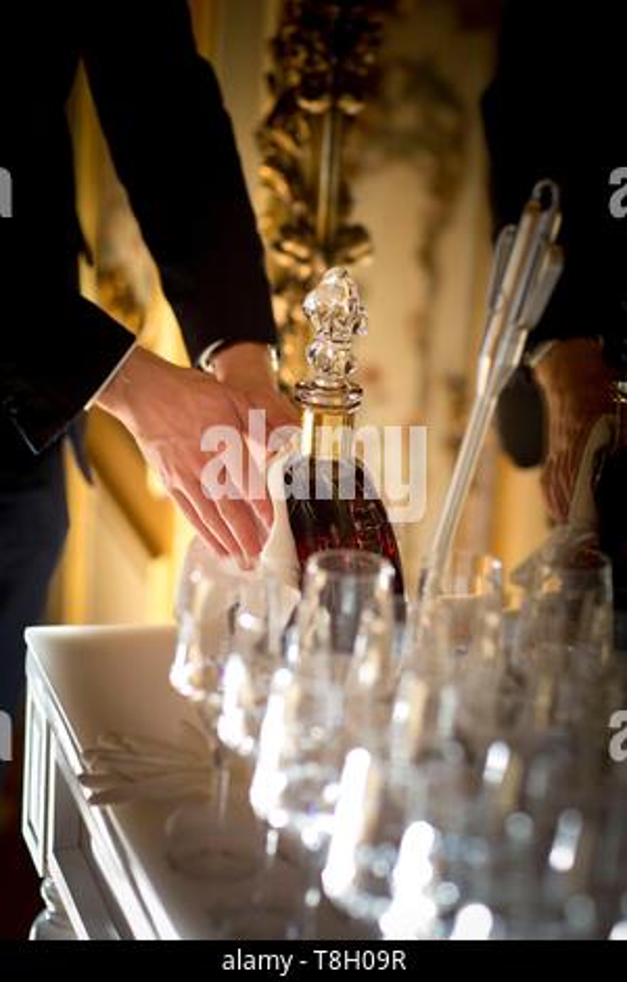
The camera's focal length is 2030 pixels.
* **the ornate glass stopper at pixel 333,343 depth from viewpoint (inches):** 56
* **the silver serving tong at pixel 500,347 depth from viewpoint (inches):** 49
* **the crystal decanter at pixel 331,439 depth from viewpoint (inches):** 55
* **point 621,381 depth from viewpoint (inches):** 59
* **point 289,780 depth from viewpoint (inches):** 47
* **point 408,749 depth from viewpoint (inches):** 47
